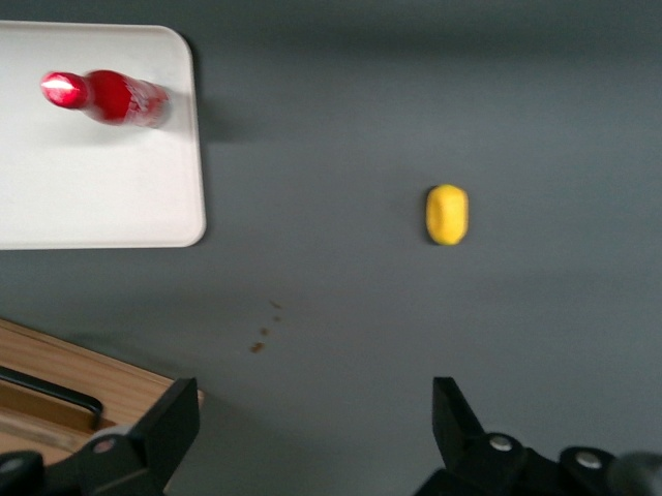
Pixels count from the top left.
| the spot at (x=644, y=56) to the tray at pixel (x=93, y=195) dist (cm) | 74.6 |
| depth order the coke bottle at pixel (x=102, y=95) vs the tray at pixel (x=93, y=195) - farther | tray |
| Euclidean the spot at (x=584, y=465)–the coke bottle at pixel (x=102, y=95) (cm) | 41.6 |
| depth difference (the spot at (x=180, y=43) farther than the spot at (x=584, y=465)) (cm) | 38.3 |
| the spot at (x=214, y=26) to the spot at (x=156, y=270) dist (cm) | 32.1 |
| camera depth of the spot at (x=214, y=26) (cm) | 47.2 |
